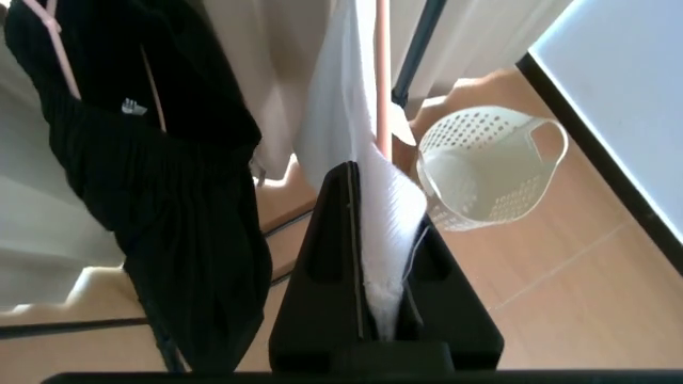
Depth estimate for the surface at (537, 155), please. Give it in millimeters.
The surface at (537, 155) lies at roughly 1093 millimeters from the camera.
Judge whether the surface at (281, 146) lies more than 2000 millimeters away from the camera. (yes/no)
no
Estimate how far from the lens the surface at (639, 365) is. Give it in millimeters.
From the lens, the surface at (639, 365) is about 1160 millimeters away.
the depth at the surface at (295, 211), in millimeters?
The surface at (295, 211) is at a depth of 1314 millimeters.
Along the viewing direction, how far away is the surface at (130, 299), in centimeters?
From the lens, the surface at (130, 299) is about 117.6 centimeters away.
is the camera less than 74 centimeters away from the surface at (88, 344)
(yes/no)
no
